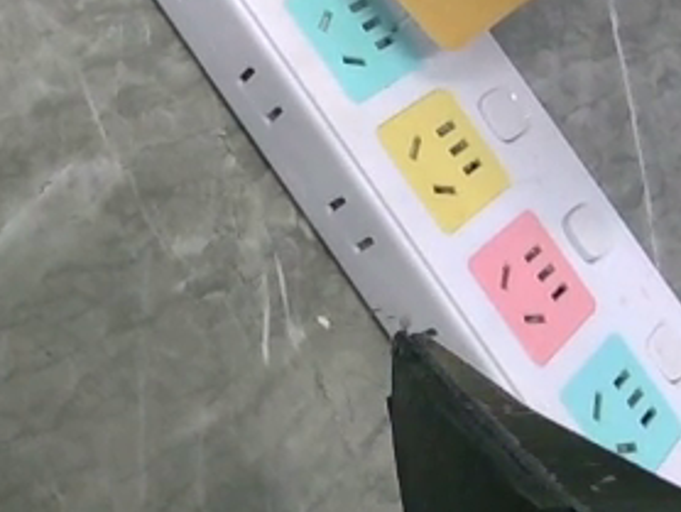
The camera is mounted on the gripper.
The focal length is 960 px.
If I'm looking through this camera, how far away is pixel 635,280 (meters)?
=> 0.291 meters.
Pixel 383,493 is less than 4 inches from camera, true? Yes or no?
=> No.
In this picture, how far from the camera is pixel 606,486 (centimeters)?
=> 9.0 centimeters.
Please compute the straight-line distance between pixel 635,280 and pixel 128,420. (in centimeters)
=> 15.5 centimeters.
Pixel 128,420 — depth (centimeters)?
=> 22.3 centimeters.
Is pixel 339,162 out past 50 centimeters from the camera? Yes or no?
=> No.
